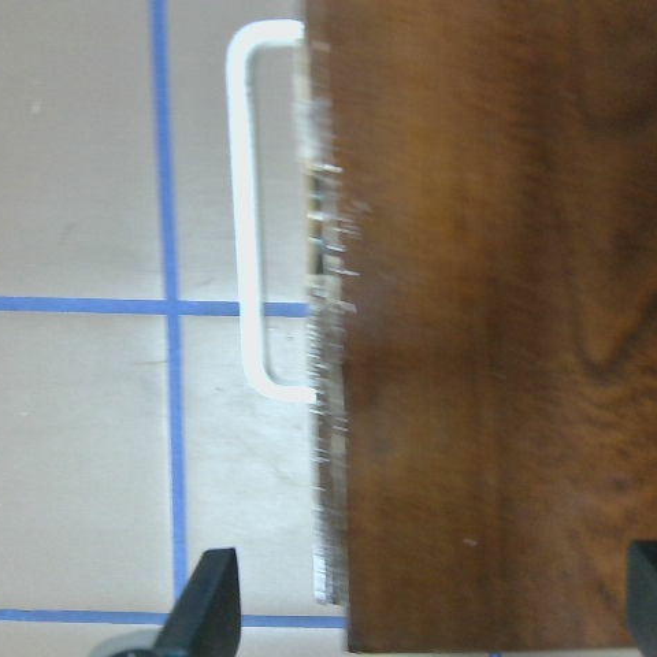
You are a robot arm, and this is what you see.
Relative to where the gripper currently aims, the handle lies 78 mm to the left and 223 mm up.
